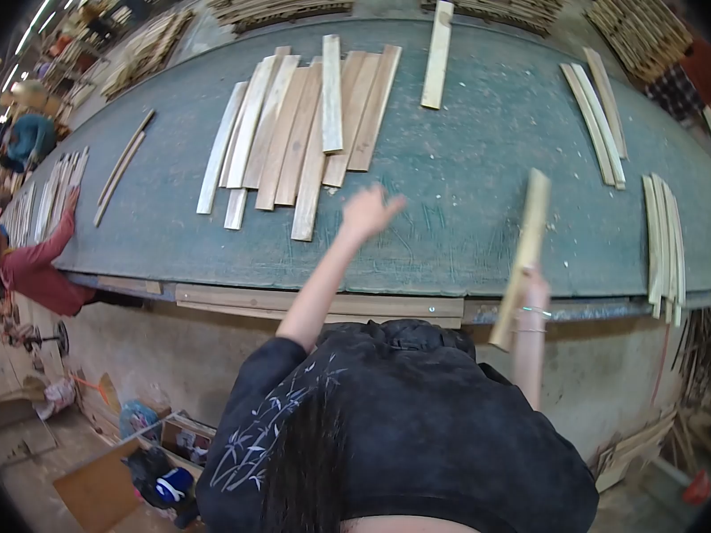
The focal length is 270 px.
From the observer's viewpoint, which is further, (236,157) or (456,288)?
(236,157)

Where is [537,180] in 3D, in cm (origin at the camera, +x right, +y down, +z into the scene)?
(41.6, -20.0, 50.3)

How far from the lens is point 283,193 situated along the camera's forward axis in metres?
0.581

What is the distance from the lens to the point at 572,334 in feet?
3.802

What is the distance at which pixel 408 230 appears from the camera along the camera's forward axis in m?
0.566

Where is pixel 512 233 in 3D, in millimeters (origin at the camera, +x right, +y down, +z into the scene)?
(351, -75, 538)

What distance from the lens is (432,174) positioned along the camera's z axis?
56.4 centimetres

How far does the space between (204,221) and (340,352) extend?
0.564 m

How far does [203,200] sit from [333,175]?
1.158 feet

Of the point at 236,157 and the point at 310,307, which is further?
the point at 236,157

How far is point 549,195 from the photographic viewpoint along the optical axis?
1.710 ft

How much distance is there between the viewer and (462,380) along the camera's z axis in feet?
0.672

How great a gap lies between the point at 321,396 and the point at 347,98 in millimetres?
645

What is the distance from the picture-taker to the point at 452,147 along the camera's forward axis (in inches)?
22.09

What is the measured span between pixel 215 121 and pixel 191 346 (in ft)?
4.369

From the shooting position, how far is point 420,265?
0.544 m

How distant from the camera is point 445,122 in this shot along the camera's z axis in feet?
1.861

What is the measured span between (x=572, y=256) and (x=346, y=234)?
1.806 ft

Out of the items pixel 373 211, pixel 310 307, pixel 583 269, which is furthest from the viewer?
pixel 583 269

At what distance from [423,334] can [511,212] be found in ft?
1.186

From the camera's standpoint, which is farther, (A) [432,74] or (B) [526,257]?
(A) [432,74]

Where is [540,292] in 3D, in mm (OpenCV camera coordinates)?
(301, 42, 369)

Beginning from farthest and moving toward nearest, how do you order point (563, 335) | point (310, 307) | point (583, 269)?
1. point (563, 335)
2. point (583, 269)
3. point (310, 307)
